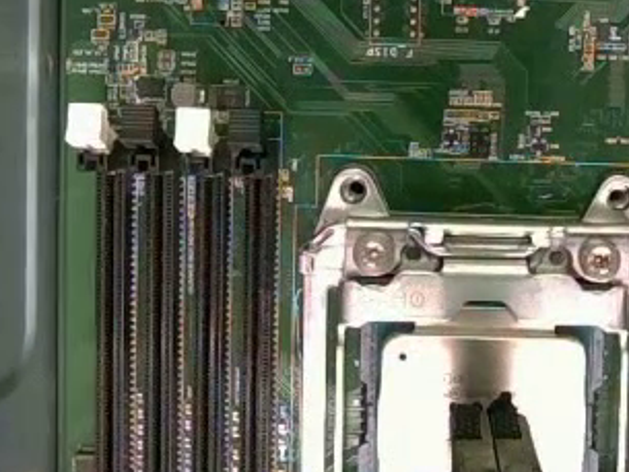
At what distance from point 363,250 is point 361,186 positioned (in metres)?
0.014

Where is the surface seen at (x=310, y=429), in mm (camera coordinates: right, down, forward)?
(0, 41, 180)

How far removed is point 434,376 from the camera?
0.168 meters

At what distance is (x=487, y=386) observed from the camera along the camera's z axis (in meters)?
0.167

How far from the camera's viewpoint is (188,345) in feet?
0.592

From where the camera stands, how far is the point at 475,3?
163 mm

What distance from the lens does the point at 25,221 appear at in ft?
0.571

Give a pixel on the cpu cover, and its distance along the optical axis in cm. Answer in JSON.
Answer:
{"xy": [477, 254], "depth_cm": 16.5}

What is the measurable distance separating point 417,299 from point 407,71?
1.85 inches

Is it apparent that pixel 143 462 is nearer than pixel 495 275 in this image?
No

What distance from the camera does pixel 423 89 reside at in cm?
16.7

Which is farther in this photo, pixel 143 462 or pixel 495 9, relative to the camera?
pixel 143 462

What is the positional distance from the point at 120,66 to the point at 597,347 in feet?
0.378

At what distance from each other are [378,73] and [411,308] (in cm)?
4.9

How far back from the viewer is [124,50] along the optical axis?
6.89 inches

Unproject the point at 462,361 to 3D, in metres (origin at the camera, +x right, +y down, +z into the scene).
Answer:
(0.030, 0.025, 0.167)

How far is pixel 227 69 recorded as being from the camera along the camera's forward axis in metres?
0.172
